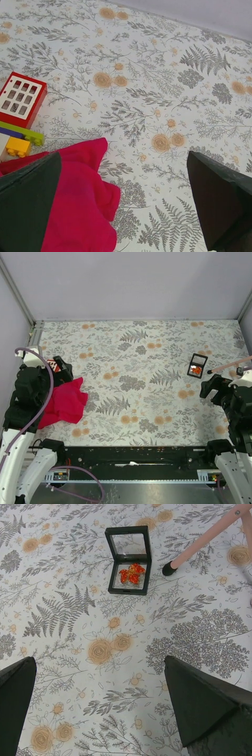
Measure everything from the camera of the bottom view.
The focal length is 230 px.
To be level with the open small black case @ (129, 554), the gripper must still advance twelve inches.
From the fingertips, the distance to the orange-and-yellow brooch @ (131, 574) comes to eleven inches.
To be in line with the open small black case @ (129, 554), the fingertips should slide two inches to the right.
